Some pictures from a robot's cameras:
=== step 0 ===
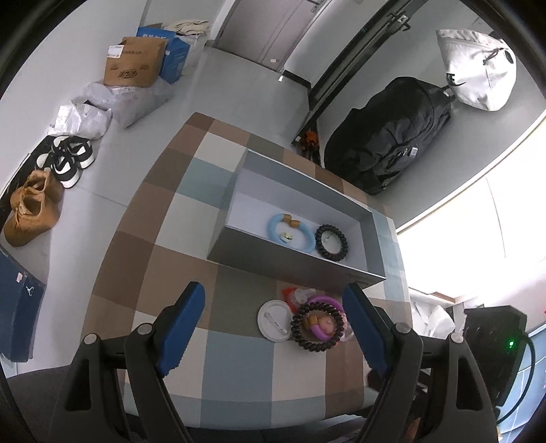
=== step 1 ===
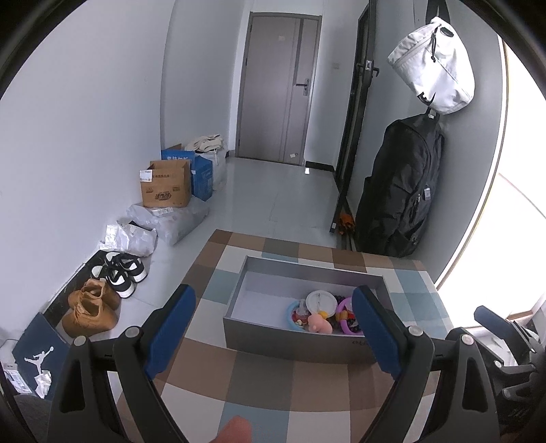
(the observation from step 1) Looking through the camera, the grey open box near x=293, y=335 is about 170 millimeters away.
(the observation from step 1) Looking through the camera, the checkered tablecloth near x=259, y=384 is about 169 millimeters away.
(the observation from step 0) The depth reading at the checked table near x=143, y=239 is 162 millimeters.
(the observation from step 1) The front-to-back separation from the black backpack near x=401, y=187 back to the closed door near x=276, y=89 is 1519 millimeters.
